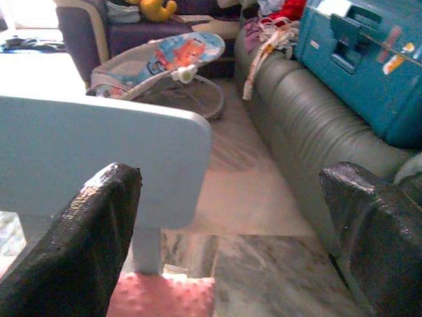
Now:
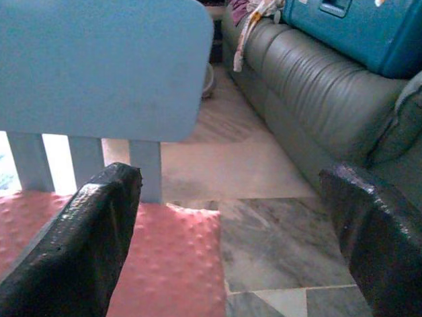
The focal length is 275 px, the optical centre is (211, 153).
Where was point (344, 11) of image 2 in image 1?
[353, 68]
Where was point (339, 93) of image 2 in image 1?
[343, 152]
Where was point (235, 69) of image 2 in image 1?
[244, 97]
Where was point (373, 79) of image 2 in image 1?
[377, 144]
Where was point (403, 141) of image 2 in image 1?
hidden
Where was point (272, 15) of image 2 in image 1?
[284, 50]
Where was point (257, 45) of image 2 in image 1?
[267, 78]
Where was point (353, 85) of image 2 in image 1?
[356, 148]
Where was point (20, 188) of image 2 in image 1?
hidden
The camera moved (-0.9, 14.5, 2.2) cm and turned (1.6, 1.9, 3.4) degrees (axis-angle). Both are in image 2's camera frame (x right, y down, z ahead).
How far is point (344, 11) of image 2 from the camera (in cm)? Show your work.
In image 1: (353, 68)
Lens distortion: small
With the camera's turn undone = (353, 68) rotated by (-1.6, -1.9, -3.4) degrees = (336, 70)
Parallax in y = 70 - 11 = 59 px
Pixels from centre = 70 - 153 = -83 px
Depth = (focal length * move down - pixels from centre * move ahead) / parallax = (275 * 14.5 - (-83) * 2.2) / 59 = (3987.5 - (-182.6)) / 59 = 4170.1 / 59 = 70.7 cm
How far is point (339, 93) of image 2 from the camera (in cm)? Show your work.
In image 1: (343, 152)
Lens distortion: small
With the camera's turn undone = (343, 152) rotated by (-1.6, -1.9, -3.4) degrees = (332, 152)
Parallax in y = 152 - 93 = 59 px
Pixels from centre = 152 - 153 = -1 px
Depth = (focal length * move down - pixels from centre * move ahead) / parallax = (275 * 14.5 - (-1) * 2.2) / 59 = (3987.5 - (-2.2)) / 59 = 3989.7 / 59 = 67.6 cm
